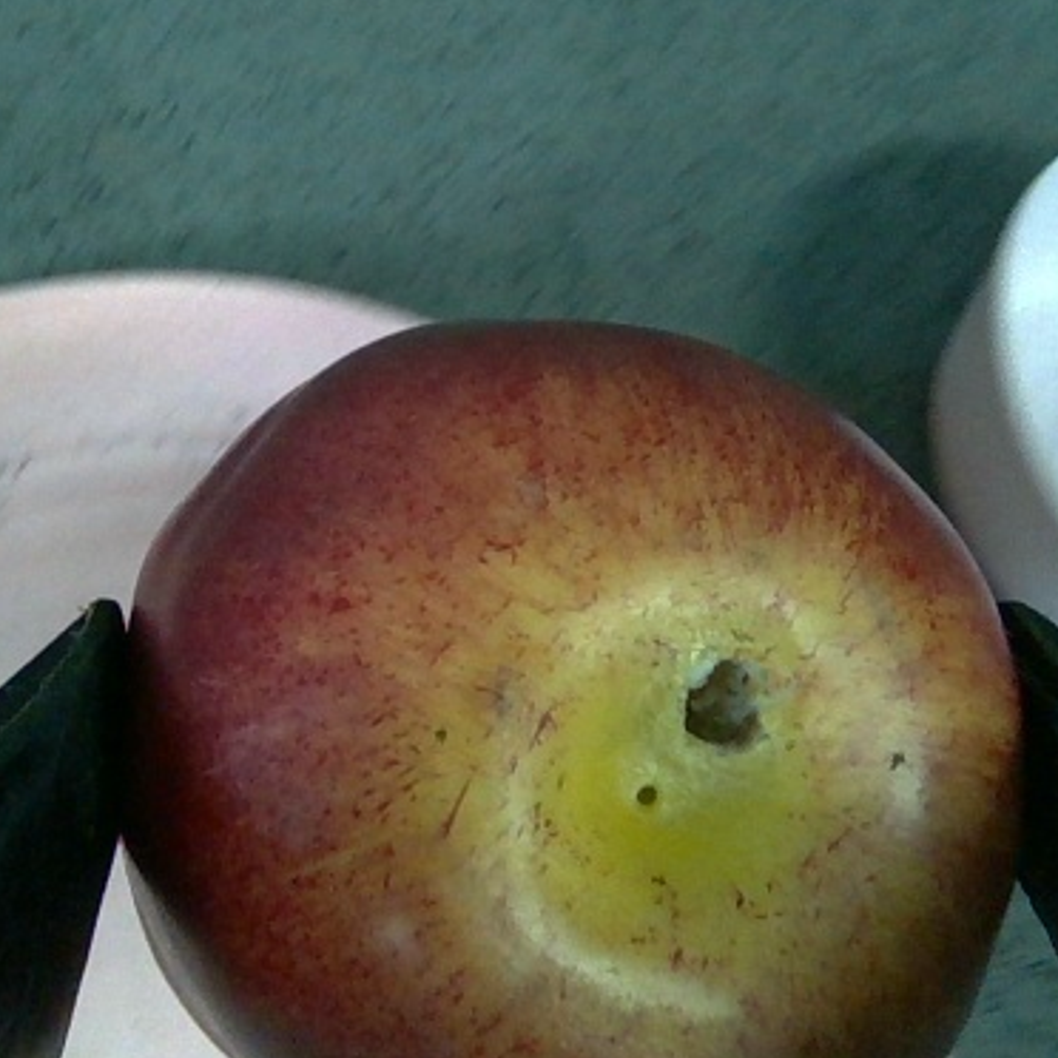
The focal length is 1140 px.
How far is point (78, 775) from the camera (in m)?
0.086
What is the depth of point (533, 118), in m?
0.253
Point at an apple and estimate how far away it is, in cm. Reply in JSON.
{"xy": [575, 726], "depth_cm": 7.6}
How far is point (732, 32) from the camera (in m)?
0.271
